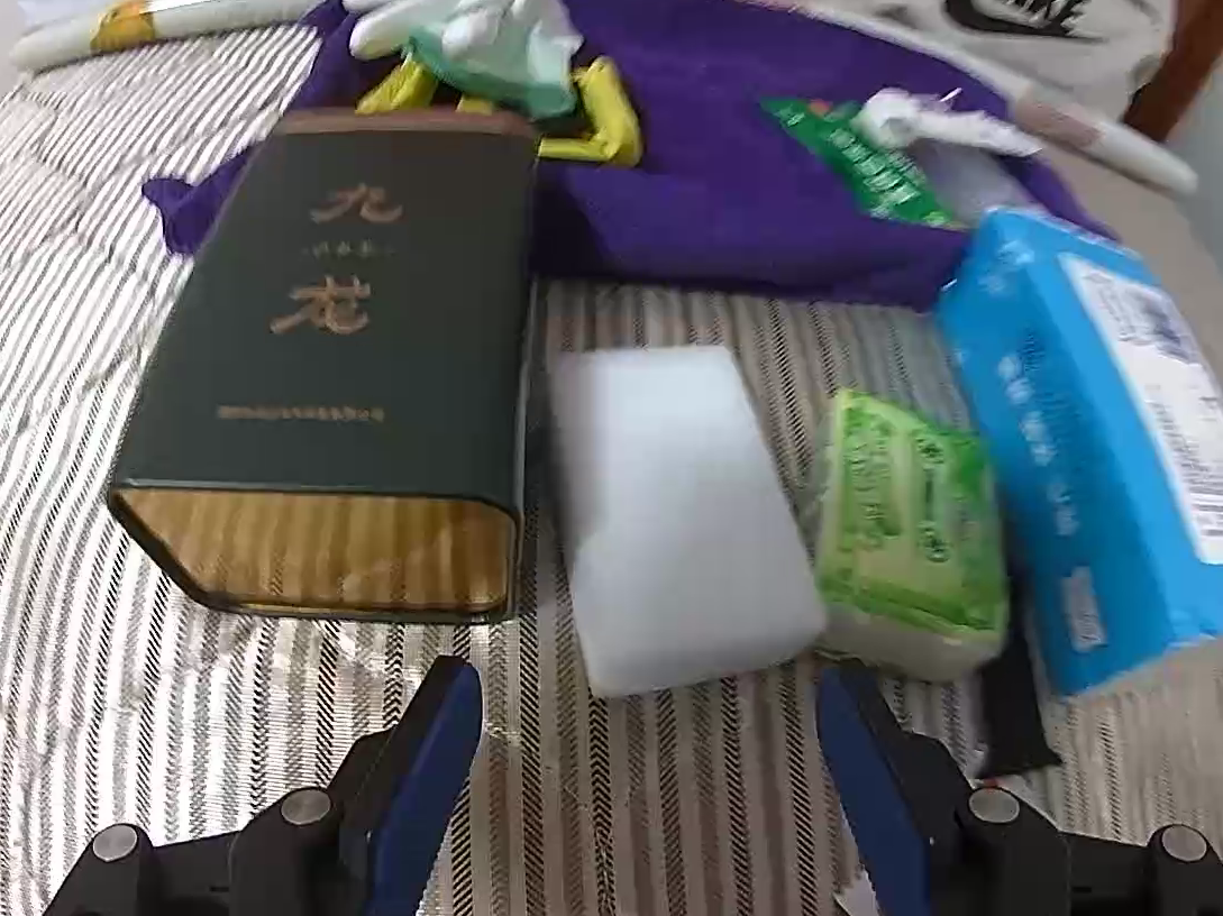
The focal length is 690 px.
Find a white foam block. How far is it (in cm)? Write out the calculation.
Position in the image: (688, 568)
Opposite edges: (563, 531), (781, 489)
Size in the image = sqrt((781 - 563)^2 + (531 - 489)^2) = 222 px
Real size ≈ 5.1 cm
Distance = focal length * real size / size in the image = 690 * 5.1 / 222 = 15.9 cm
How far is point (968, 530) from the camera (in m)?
0.165
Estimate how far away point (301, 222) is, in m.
0.129
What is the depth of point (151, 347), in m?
0.178
